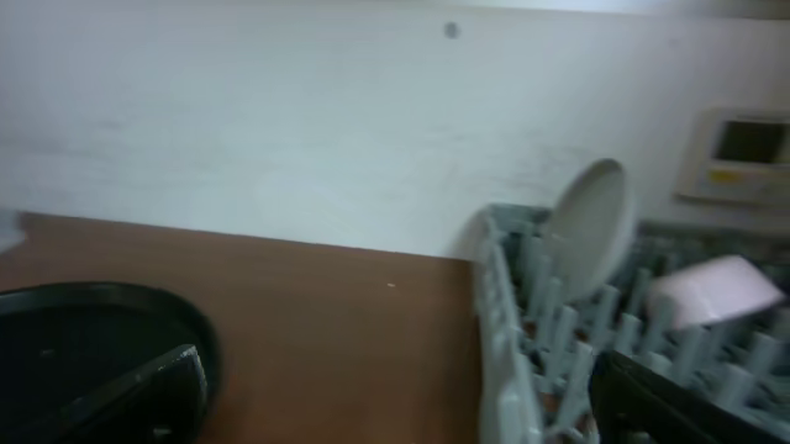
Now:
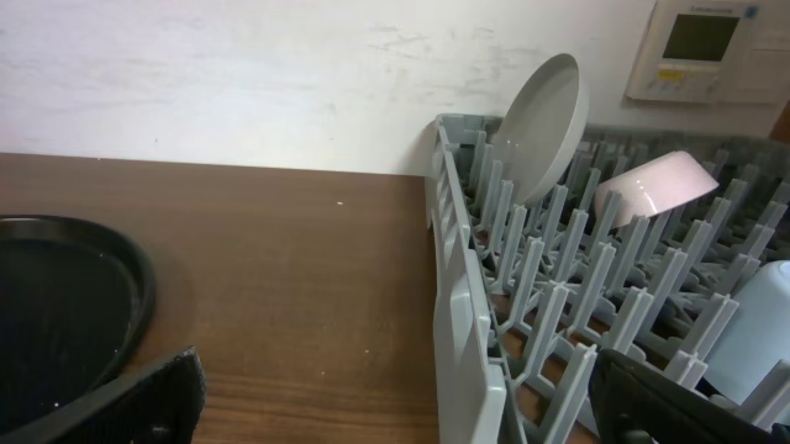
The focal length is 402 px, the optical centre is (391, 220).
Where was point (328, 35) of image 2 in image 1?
[389, 132]
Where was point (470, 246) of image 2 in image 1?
[520, 348]
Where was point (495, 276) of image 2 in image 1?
[543, 374]
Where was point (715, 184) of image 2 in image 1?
[776, 293]
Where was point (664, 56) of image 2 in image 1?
[714, 157]
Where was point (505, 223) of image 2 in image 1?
[553, 319]
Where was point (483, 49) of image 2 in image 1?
[531, 147]
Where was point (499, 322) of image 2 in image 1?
[547, 426]
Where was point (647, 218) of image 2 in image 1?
[701, 328]
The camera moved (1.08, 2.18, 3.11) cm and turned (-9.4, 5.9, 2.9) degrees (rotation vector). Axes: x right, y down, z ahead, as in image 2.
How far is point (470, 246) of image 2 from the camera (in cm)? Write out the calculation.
In image 1: (520, 348)
Lens distortion: small
Without the rotation = (520, 348) rotated by (9.4, -5.9, -2.9) degrees = (476, 271)
Disparity in y = 271 - 246 = 25 px
Pixels from centre = 271 - 220 = 51 px
Depth = (focal length * move down - pixels from centre * move ahead) / disparity = (402 * 2.18 - 51 * 3.11) / 25 = (876.36 - 158.61) / 25 = 717.75 / 25 = 28.7 cm
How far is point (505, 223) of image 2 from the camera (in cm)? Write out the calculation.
In image 1: (553, 319)
Lens distortion: small
Without the rotation = (553, 319) rotated by (9.4, -5.9, -2.9) degrees = (506, 242)
Disparity in y = 242 - 223 = 19 px
Pixels from centre = 242 - 220 = 22 px
Depth = (focal length * move down - pixels from centre * move ahead) / disparity = (402 * 2.18 - 22 * 3.11) / 19 = (876.36 - 68.42) / 19 = 807.94 / 19 = 42.5 cm
